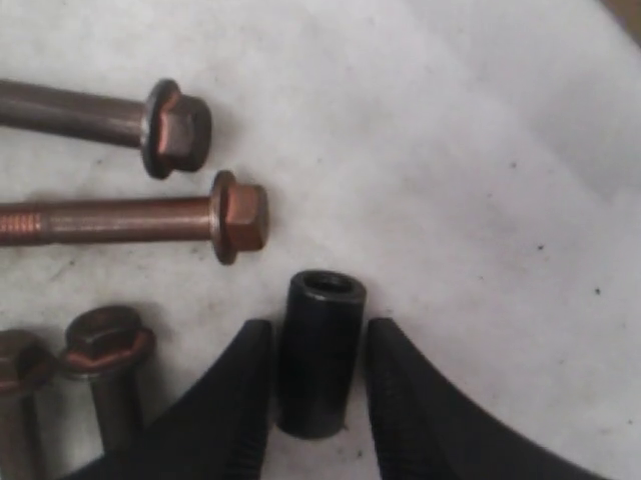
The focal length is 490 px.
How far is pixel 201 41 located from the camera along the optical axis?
0.109 meters

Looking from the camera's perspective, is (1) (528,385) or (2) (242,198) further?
(1) (528,385)

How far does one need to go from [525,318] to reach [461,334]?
0.055 ft

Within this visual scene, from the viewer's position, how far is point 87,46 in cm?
10.8

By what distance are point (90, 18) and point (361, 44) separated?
59mm

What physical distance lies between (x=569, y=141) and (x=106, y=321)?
0.376 feet

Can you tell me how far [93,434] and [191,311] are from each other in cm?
4.2

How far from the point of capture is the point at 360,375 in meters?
0.127

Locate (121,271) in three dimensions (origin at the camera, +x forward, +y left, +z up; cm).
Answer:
(11.9, 4.8, -1.3)

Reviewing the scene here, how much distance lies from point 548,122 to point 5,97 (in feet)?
0.389

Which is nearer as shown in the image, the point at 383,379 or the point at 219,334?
the point at 383,379

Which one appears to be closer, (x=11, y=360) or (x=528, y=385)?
(x=11, y=360)

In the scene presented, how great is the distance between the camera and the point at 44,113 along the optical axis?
101mm

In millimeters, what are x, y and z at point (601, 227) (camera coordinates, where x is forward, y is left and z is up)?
(122, -69, -2)

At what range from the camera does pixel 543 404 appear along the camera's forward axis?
0.429 ft

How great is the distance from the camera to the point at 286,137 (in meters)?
0.114

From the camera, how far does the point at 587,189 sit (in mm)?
120

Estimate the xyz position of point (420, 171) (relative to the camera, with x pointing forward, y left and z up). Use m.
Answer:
(0.117, -0.024, 0.011)

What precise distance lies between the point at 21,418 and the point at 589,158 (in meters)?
0.147

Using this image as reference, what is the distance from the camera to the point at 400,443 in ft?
0.285

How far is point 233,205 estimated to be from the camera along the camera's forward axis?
0.341 ft
